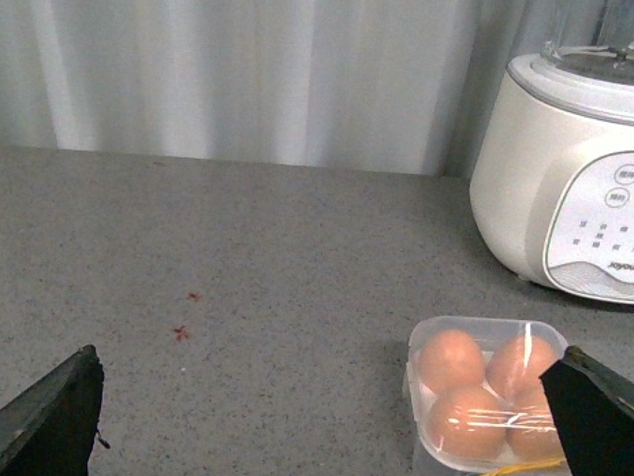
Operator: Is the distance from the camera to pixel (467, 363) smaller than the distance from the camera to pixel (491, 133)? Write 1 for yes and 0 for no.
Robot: 1
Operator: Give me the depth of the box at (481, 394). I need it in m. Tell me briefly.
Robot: 0.311 m.
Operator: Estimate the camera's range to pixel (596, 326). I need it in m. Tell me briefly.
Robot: That's 0.474 m.
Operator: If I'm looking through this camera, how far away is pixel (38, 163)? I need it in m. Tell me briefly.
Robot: Its depth is about 0.655 m.
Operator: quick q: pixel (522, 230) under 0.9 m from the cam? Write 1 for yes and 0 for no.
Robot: 1
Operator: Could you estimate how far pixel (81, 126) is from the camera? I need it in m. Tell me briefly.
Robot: About 0.694 m from the camera.
